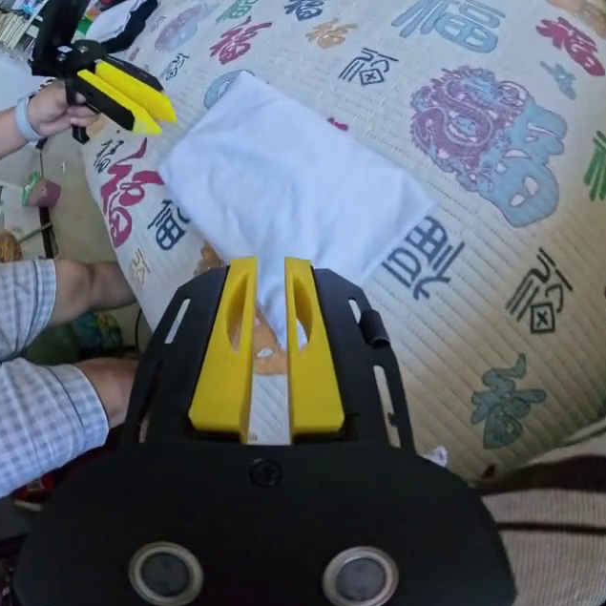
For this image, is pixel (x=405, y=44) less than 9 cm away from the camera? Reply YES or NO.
NO
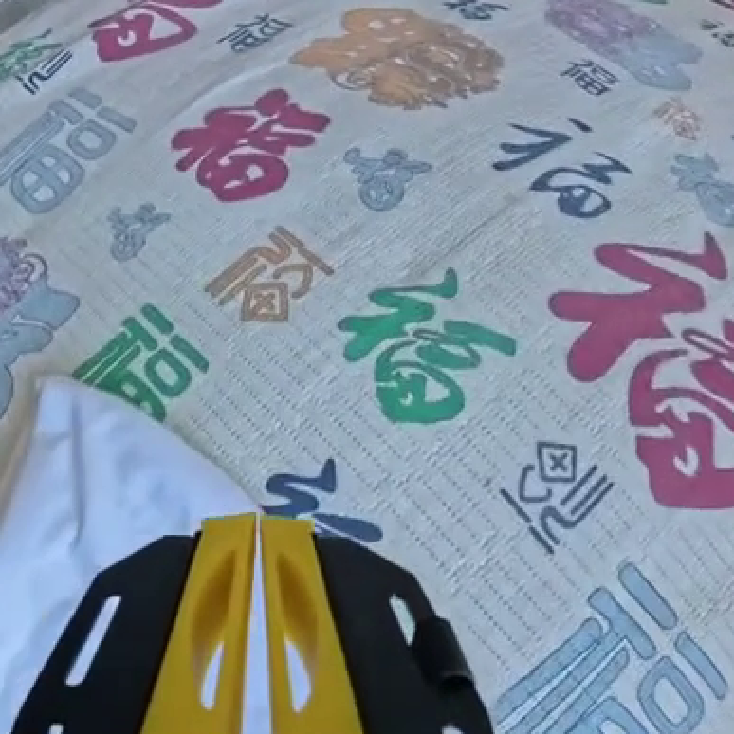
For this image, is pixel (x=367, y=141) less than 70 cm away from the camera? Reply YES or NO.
YES
